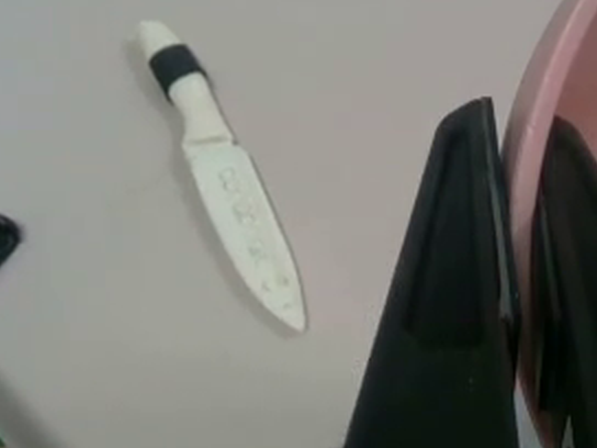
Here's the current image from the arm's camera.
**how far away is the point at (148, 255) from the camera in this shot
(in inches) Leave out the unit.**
13.1

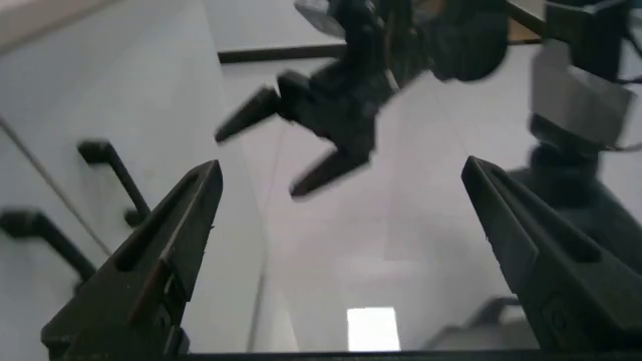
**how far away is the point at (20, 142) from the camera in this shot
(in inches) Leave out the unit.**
9.3

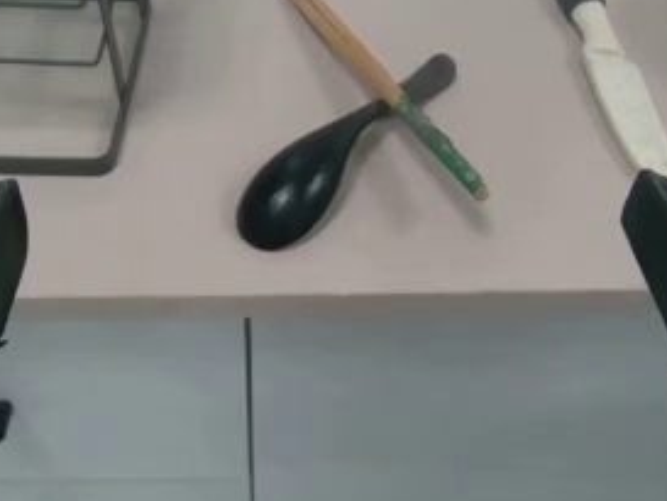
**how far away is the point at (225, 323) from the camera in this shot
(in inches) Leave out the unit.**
15.3

